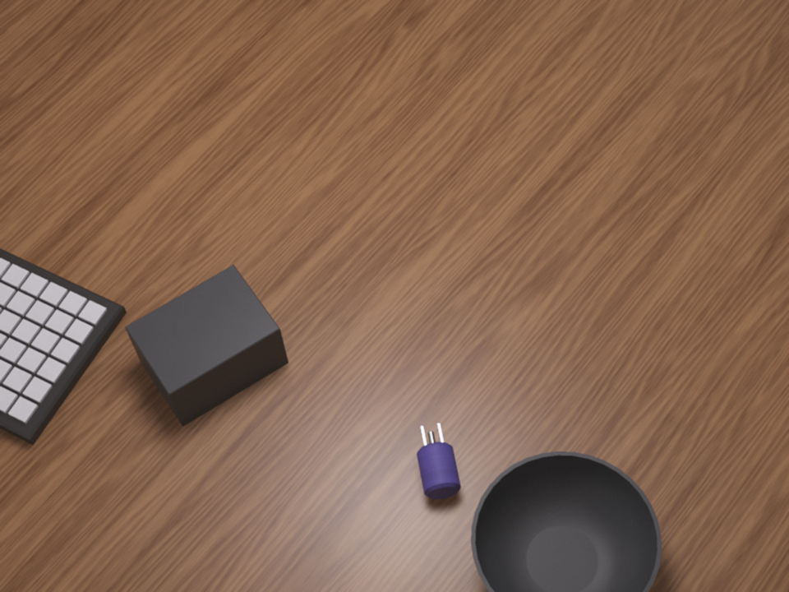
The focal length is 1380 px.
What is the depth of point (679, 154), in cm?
116.8
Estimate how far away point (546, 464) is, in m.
0.994
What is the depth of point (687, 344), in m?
1.079
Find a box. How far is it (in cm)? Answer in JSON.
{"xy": [208, 344], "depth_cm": 103.3}
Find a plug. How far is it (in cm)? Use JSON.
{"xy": [438, 468], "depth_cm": 100.8}
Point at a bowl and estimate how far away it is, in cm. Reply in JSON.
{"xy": [565, 528], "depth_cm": 100.5}
